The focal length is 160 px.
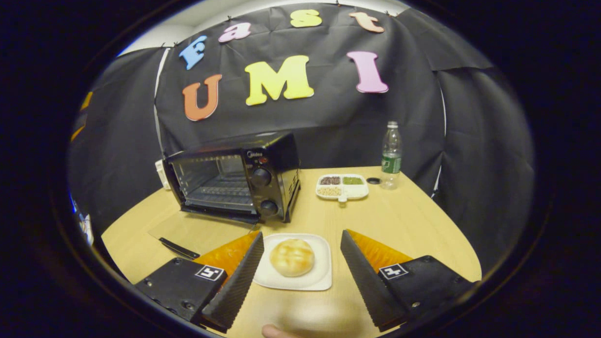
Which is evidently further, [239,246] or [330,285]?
[330,285]

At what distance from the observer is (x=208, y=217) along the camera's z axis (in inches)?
14.47

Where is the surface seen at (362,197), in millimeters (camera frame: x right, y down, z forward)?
(170, 87, 397)

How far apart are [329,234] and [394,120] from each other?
0.674 m

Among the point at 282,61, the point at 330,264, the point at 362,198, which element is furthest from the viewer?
the point at 282,61

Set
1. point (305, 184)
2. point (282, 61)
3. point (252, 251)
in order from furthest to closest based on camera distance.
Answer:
point (282, 61) → point (305, 184) → point (252, 251)

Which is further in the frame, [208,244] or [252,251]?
[208,244]

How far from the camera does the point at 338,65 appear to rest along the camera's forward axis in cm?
58.5

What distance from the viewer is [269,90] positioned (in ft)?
2.240

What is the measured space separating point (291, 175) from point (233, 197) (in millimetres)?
179

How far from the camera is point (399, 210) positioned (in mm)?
317

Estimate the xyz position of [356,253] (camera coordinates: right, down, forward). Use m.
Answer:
(0.043, 0.073, 0.097)

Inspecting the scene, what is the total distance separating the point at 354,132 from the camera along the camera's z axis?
2.253ft

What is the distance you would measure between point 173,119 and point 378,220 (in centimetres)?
126.7

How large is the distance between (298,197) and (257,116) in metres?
0.522

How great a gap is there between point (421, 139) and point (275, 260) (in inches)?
33.75

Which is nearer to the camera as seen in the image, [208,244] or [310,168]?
[208,244]

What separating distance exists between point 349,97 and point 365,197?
1.711 feet

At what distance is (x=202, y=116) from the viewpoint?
0.740 metres

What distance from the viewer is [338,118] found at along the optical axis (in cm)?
67.7

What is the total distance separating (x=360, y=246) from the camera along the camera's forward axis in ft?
0.347

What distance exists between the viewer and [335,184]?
0.494m

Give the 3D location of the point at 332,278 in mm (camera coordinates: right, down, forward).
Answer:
(51, 191, 181)
